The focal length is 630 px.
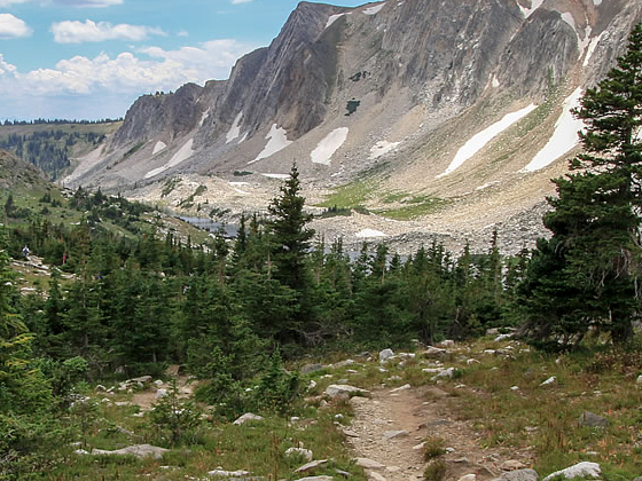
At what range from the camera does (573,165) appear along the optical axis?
74.9ft

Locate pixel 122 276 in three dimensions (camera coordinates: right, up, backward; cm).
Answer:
(-1271, -232, -3847)

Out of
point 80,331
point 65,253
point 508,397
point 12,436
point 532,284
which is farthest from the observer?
point 65,253

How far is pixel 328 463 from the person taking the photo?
15296 millimetres

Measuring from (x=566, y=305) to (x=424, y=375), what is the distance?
601 cm

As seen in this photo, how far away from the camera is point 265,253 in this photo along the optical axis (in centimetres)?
3388

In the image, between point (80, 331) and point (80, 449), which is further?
point (80, 331)

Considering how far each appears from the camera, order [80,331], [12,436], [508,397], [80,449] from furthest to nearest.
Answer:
[80,331] → [508,397] → [80,449] → [12,436]

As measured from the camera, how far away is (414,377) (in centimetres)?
2654

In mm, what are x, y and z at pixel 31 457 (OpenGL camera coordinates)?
(-6695, -5030, -13745)

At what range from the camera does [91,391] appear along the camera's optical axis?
25419 mm

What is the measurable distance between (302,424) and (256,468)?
4.86 meters

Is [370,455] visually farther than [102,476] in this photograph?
Yes

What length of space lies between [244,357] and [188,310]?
7.82 m

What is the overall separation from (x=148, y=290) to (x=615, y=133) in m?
24.5

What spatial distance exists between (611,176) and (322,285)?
1805 centimetres

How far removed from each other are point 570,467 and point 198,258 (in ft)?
200

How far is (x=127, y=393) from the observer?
89.2 ft

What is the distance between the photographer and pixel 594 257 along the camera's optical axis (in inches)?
904

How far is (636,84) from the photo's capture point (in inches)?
896

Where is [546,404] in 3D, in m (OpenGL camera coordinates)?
(6.23, -4.70, -19.53)

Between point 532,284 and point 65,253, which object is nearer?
point 532,284

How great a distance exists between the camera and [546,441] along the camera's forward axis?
1613cm
